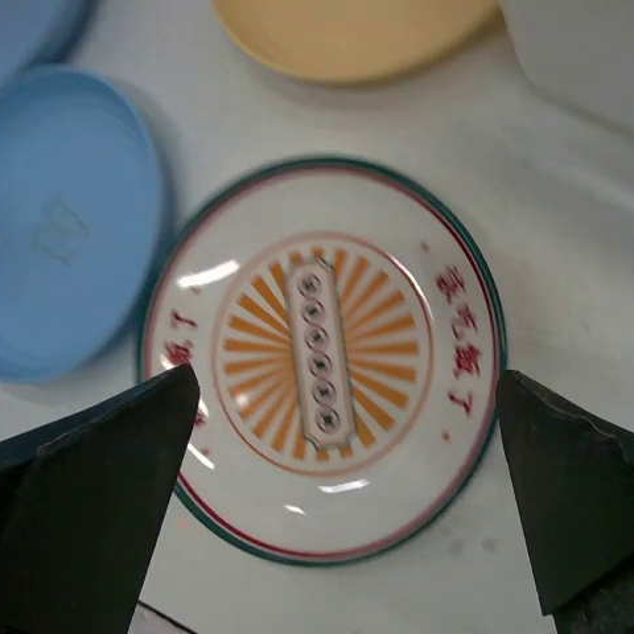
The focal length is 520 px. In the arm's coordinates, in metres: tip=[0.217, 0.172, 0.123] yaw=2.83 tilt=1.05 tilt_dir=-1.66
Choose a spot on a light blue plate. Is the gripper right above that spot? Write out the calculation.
Light blue plate: at (57, 218)
Where the gripper would land: (433, 385)
Offset right in the picture ≈ -0.251 m
Offset up in the picture ≈ 0.107 m
Picture right, in the arm's axes = (cos(yaw), sin(yaw)) = (cos(2.83), sin(2.83)) = (-0.952, 0.307)
Picture up, in the arm's axes = (-sin(yaw), cos(yaw)) = (-0.307, -0.952)
Move = offset right · picture right + offset up · picture up = -0.251 · (-0.952, 0.307) + 0.107 · (-0.307, -0.952) = (0.206, -0.179) m
Target = tip + move = (0.217, 0.172) + (0.206, -0.179) = (0.423, -0.007) m
Length of the move = √(0.206² + (-0.179)²) = 0.273 m
Lined up (within 0.02 m)? 0.273 ≥ 0.02, so no
